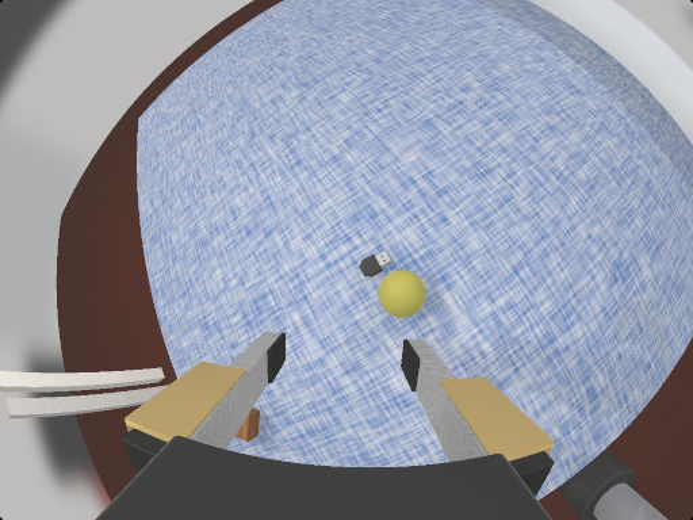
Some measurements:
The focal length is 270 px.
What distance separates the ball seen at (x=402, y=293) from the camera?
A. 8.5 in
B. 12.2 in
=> A.
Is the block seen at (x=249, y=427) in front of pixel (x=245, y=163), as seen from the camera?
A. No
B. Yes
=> B.
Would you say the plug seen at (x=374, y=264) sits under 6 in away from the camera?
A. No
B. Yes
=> A.
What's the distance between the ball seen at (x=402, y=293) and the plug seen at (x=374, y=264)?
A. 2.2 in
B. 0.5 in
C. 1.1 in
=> A.
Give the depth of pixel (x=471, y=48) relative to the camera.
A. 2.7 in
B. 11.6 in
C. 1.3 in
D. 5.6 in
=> B.
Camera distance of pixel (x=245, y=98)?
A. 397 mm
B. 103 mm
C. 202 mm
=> A.
